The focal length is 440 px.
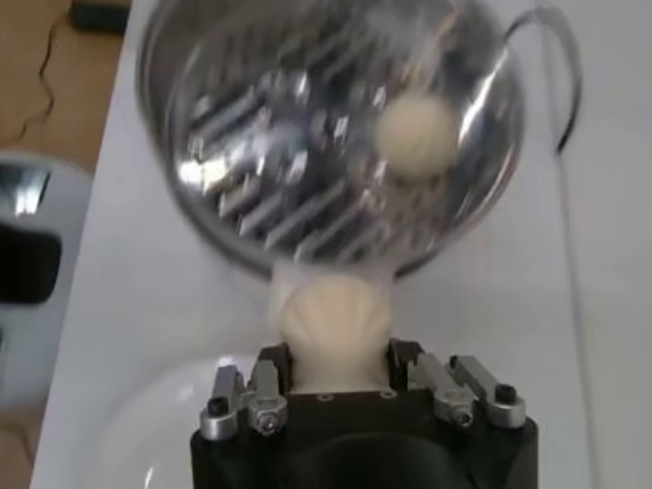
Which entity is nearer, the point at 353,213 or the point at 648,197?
the point at 353,213

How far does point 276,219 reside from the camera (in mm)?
369

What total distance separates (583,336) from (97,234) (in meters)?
0.596

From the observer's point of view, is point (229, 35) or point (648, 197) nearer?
point (229, 35)

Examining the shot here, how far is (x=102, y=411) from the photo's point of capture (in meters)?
0.437

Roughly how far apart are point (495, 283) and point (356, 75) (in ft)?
1.024

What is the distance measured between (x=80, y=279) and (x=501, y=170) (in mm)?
435

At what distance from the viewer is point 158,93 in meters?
0.346

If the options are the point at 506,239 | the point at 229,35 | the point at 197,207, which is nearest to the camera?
the point at 197,207

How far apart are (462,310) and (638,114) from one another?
0.413 meters

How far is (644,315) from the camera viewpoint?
0.556 metres

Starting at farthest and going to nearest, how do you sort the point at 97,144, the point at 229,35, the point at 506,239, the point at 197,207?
the point at 97,144 → the point at 506,239 → the point at 229,35 → the point at 197,207

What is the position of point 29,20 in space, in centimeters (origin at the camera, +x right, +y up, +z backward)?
(-93.2, 70.3, -135.7)

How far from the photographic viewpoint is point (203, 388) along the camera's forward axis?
1.472 feet

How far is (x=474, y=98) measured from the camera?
37.7 centimetres

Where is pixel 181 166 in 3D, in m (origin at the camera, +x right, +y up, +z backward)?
(-0.122, 0.065, -0.367)

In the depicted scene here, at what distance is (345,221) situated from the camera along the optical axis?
1.240 feet

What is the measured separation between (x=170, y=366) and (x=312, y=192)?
0.811 ft

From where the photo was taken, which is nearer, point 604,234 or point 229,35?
point 229,35

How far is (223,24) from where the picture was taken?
40.0 cm

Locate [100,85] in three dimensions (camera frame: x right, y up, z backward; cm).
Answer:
(-70.0, 49.1, -134.0)

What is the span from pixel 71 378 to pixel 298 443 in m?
0.404

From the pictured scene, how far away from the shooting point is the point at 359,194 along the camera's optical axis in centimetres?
38.6
